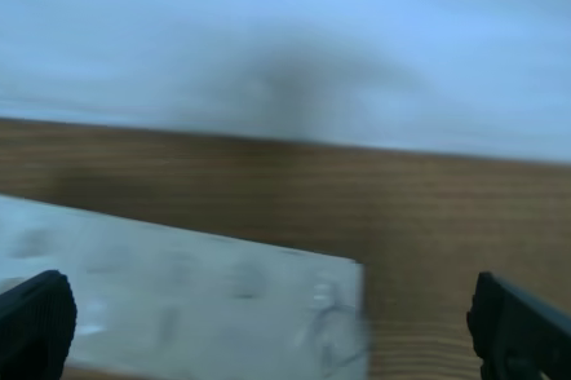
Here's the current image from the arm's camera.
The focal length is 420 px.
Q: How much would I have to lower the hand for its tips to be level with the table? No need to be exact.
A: 16 centimeters
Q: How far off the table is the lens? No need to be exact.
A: 26 centimeters
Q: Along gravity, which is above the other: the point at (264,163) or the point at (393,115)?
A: the point at (393,115)
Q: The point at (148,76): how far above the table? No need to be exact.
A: 6 centimeters
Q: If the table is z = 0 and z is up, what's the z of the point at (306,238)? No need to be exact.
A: 0 centimeters
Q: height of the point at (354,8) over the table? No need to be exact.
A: 12 centimeters
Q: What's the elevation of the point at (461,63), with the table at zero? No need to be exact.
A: 9 centimeters
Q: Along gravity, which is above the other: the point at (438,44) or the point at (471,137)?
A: the point at (438,44)
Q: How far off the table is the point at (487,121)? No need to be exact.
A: 4 centimeters
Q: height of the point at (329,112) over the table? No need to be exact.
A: 3 centimeters
